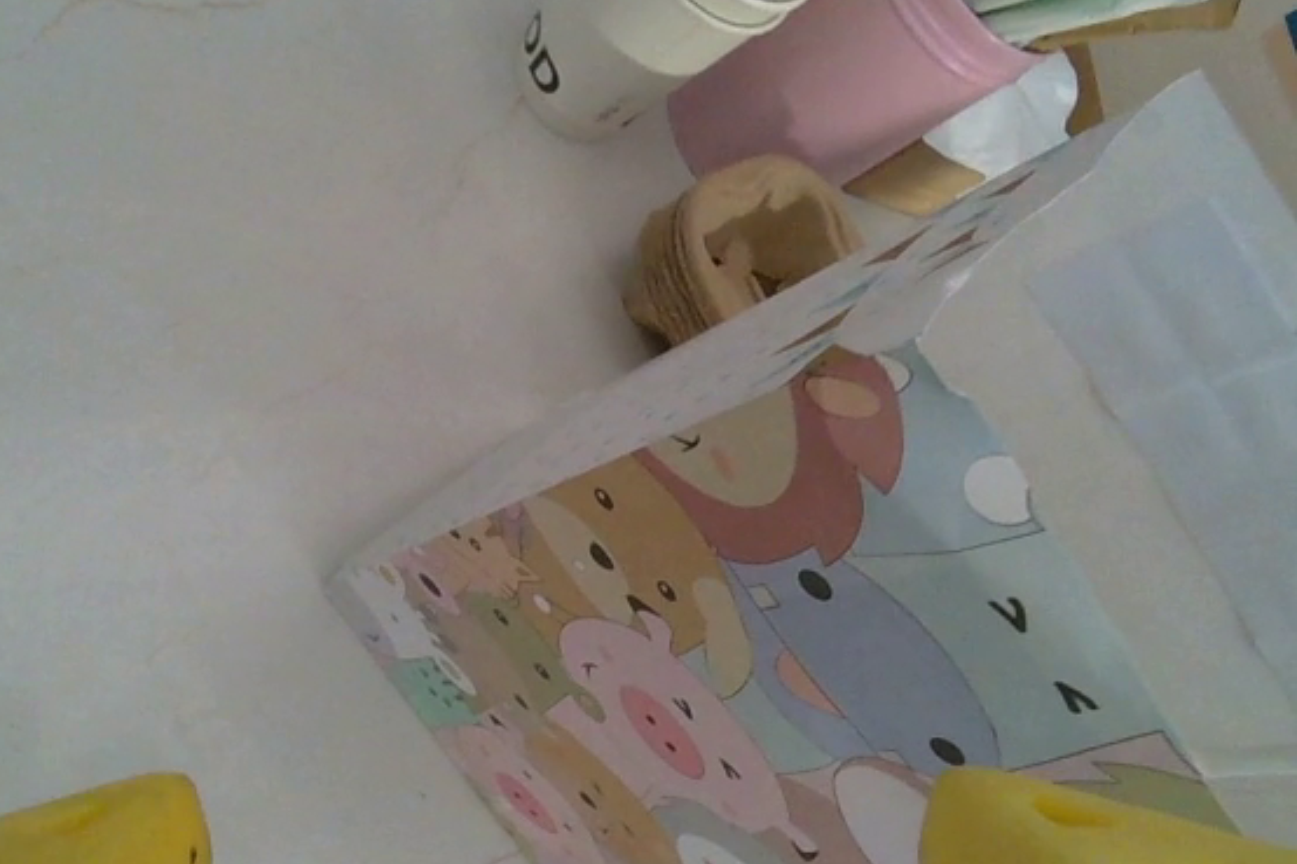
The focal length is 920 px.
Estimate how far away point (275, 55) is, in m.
0.374
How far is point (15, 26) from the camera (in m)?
0.324
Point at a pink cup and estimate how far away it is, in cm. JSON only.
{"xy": [883, 55], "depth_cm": 39.0}
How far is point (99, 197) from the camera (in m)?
0.326
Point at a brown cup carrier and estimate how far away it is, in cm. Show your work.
Position in the image: (759, 223)
Edges: (623, 297), (832, 187)
Apparent size = √((832 − 623)² + (297 − 187)²) = 236 px
Real size ≈ 10.7 cm
Depth = focal length × real size / apparent size = 920 × 10.7 / 236 = 41.7 cm
